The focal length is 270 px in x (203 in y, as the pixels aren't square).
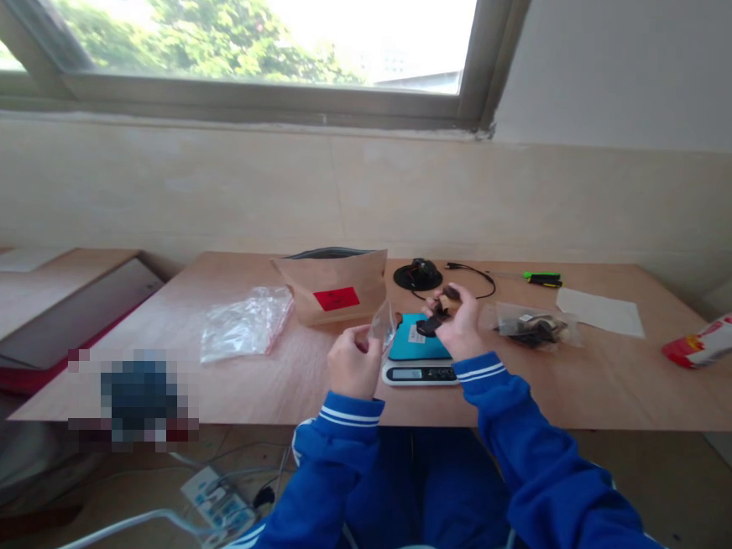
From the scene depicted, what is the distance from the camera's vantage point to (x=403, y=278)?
2.171 ft

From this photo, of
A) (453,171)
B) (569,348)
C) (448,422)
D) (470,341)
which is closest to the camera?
(470,341)

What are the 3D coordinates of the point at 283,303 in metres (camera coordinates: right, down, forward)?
(-0.169, 0.082, 0.599)

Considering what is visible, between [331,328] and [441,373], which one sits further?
[331,328]

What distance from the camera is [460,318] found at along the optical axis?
1.098 ft

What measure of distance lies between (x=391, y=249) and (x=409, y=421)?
1.662ft

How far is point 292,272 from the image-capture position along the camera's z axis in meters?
0.43

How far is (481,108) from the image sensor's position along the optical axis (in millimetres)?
462

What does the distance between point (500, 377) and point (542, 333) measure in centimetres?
22.3

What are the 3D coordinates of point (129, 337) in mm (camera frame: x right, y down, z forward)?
(-429, 158, 568)

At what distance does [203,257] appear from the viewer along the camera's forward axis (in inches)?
31.24

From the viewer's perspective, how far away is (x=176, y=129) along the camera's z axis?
586mm

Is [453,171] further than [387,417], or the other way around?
[453,171]

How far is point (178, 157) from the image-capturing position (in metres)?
0.62

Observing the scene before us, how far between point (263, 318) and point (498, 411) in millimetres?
461

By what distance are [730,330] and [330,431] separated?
1.970 feet

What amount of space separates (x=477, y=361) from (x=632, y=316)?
0.50 meters

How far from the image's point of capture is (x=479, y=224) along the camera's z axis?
2.105ft

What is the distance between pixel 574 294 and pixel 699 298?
59.8 centimetres

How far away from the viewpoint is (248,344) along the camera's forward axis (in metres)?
0.52

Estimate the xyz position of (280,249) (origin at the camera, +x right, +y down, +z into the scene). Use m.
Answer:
(-0.217, -0.085, 0.756)

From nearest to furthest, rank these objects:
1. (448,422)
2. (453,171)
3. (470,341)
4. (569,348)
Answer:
(470,341)
(448,422)
(569,348)
(453,171)

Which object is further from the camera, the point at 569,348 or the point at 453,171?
the point at 453,171
